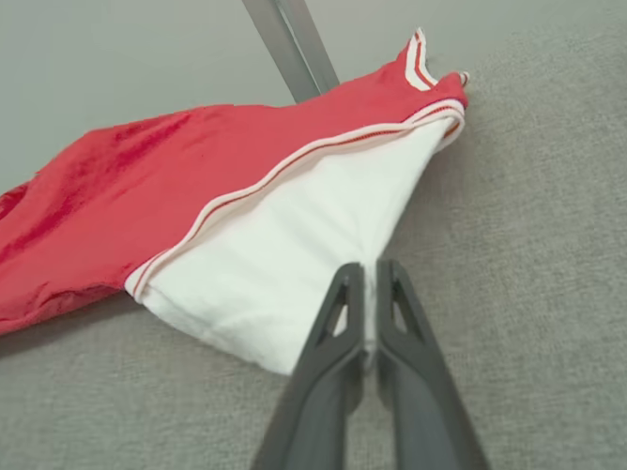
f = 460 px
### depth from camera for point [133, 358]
around 21.6 centimetres

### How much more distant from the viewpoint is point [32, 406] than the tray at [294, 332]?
not in view

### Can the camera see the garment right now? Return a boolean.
true

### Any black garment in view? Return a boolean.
false

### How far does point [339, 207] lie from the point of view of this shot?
around 16.9 centimetres

